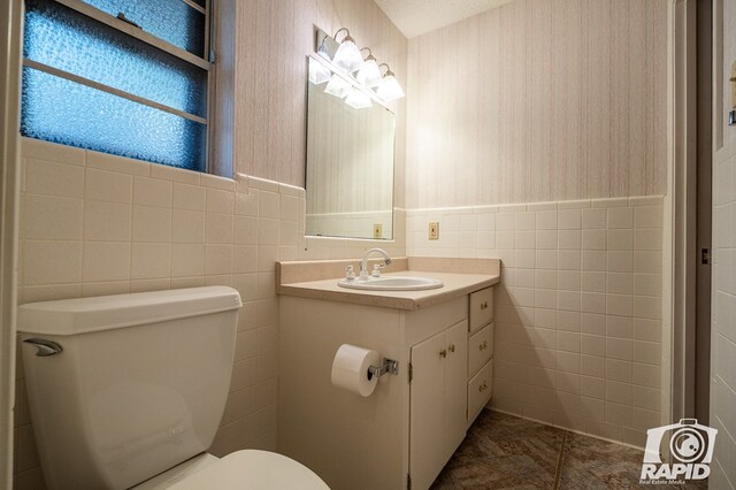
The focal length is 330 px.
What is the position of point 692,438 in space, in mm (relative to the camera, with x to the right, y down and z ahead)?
(1405, 838, 1419)

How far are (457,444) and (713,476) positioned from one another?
2.71 feet

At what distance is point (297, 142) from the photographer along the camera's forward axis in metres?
1.51

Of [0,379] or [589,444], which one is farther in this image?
[589,444]

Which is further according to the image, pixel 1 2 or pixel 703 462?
pixel 703 462

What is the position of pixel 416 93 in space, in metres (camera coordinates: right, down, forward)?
(0.34, -1.06, 2.30)

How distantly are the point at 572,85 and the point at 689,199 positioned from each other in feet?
2.69

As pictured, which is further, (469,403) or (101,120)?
(469,403)

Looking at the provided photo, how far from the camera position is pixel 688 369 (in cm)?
139

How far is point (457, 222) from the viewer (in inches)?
82.5

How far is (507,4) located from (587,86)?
72 cm

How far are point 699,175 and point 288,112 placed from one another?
69.8 inches

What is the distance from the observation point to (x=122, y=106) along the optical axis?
106 cm

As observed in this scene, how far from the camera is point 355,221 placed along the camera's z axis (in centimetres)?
189

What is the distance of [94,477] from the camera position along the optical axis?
73 centimetres

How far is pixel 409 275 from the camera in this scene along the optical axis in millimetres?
1966

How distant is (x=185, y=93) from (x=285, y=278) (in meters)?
0.80

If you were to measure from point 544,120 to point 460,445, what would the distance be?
1780 millimetres

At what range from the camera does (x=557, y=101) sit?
5.94 feet

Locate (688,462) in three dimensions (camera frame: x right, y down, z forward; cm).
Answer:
(139, 94, 142)

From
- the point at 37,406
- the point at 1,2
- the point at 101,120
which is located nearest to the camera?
the point at 1,2

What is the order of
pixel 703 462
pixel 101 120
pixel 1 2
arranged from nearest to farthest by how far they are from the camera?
pixel 1 2, pixel 101 120, pixel 703 462

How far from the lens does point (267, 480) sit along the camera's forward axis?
0.76 m
